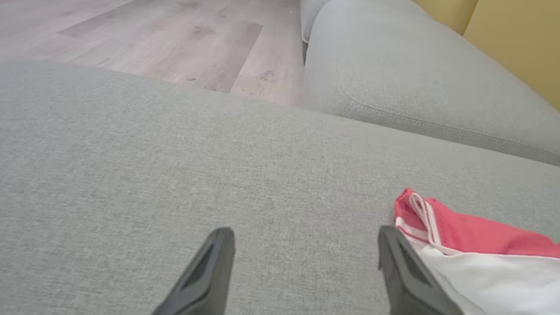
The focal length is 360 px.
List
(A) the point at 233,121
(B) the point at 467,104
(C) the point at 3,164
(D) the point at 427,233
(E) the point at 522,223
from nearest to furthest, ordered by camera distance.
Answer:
1. (D) the point at 427,233
2. (C) the point at 3,164
3. (E) the point at 522,223
4. (A) the point at 233,121
5. (B) the point at 467,104

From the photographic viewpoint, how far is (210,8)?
2.376 m

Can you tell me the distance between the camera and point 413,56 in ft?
2.596

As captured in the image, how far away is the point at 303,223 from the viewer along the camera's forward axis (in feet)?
0.799

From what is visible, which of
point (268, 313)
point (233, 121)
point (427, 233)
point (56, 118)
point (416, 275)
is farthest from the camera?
point (233, 121)

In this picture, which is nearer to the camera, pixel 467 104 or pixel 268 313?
pixel 268 313

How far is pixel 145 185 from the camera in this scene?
0.825ft

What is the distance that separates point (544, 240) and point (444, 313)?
0.751 feet

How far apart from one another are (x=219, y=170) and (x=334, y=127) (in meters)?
0.164

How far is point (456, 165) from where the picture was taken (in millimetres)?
363

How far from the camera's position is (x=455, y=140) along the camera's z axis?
2.005 feet

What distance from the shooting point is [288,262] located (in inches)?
8.39

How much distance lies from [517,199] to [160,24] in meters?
1.859

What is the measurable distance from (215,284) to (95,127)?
267 mm

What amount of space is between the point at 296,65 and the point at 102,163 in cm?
158.6

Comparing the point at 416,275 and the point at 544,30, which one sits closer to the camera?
the point at 416,275

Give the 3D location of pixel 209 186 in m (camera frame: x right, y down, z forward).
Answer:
(-0.050, 0.021, 0.262)

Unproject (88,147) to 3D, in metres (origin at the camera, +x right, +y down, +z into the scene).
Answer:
(-0.141, -0.006, 0.281)

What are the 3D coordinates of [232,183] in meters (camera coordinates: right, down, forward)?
(-0.034, 0.019, 0.269)

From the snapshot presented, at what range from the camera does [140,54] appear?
4.917ft

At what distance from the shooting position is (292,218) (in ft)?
0.806

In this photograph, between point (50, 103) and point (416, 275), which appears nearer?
point (416, 275)

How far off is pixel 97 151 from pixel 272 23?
2274 mm
